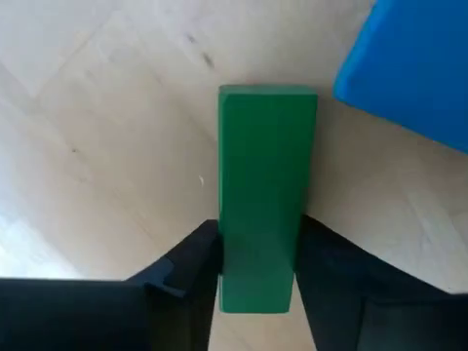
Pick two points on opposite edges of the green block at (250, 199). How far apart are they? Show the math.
True span ~ 2.4 cm
Endpoints: (219, 199), (305, 199)
Span in the image = 305 - 219 = 86 px
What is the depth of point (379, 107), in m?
0.08
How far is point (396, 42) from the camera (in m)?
0.07
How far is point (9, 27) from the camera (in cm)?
9.9
